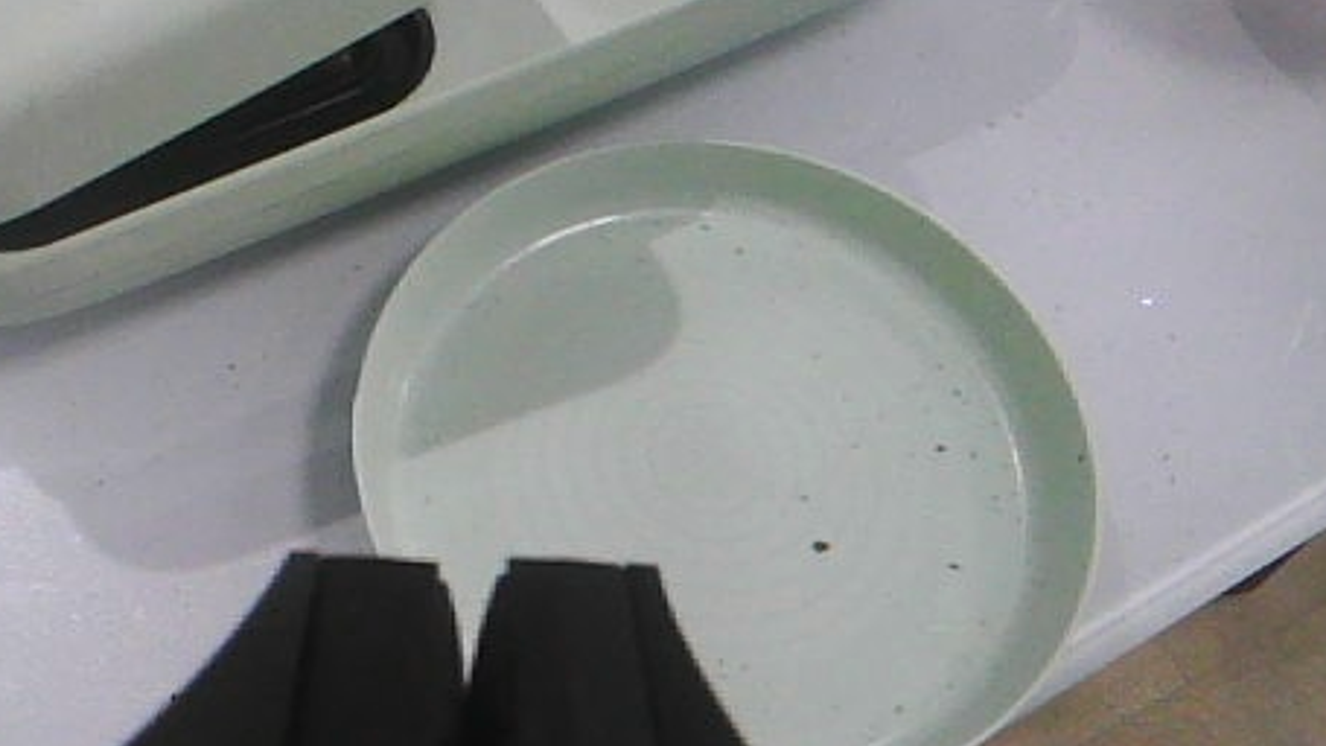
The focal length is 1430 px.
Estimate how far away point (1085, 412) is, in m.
0.362
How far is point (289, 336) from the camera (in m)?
0.390
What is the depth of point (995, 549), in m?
0.360
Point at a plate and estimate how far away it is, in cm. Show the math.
Position in the image: (721, 365)
Endpoints: (408, 268), (1070, 617)
Span in the image = √((1070 − 408)² + (617 − 268)²) = 748 px
True span ≈ 18.4 cm
Depth = focal length × true span ÷ span in the image = 1430 × 18.4 ÷ 748 = 35.2 cm
